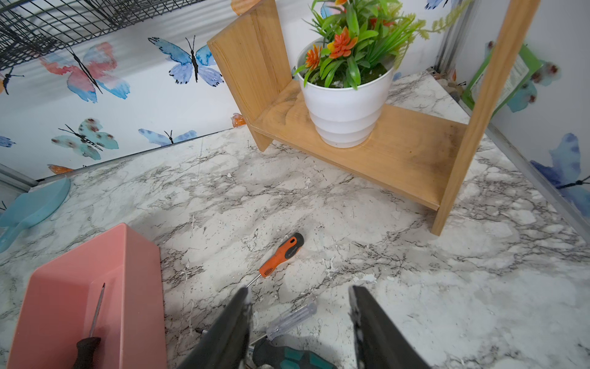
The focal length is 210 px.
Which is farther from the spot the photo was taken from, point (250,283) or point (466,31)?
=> point (466,31)
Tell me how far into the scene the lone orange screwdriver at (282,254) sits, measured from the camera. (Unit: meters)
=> 0.320
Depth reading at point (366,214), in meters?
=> 0.350
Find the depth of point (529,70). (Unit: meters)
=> 0.348
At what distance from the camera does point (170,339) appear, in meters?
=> 0.308
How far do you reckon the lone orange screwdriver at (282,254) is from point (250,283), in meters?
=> 0.066
